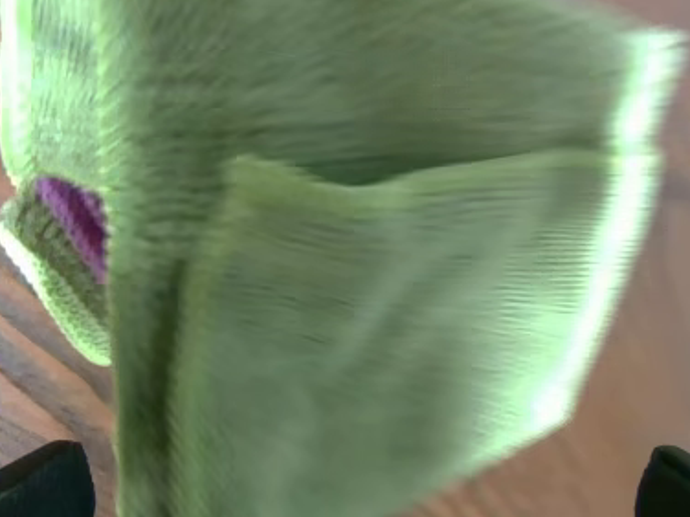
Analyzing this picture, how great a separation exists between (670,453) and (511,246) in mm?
71

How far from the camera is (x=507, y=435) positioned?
0.17m

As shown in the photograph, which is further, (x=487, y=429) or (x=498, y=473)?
(x=498, y=473)

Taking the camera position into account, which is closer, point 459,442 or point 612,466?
point 459,442

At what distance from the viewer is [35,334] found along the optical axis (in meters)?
0.17

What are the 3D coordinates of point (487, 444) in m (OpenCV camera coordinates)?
(0.039, 0.051, 0.162)

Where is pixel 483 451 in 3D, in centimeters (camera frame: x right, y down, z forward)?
(3.8, 5.3, 16.2)

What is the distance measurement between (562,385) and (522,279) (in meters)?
0.04

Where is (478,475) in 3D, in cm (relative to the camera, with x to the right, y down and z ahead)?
(6.1, 10.0, 27.2)

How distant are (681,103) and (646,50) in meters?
0.18

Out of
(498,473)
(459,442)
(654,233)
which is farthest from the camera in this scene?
(654,233)

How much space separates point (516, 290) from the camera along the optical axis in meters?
0.15

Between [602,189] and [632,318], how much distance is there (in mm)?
181

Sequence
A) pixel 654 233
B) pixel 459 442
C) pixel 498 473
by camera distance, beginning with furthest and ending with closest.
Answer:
pixel 654 233 → pixel 498 473 → pixel 459 442

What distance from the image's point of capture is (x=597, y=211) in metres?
0.16

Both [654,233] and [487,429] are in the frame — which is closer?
[487,429]

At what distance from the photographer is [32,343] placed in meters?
0.17

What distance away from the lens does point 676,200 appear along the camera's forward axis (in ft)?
1.05

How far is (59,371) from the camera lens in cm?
17.6

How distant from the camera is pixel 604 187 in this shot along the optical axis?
16.1 cm

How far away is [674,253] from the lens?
326 millimetres

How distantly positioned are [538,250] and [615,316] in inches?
7.08

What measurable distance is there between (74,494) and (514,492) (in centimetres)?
24.4
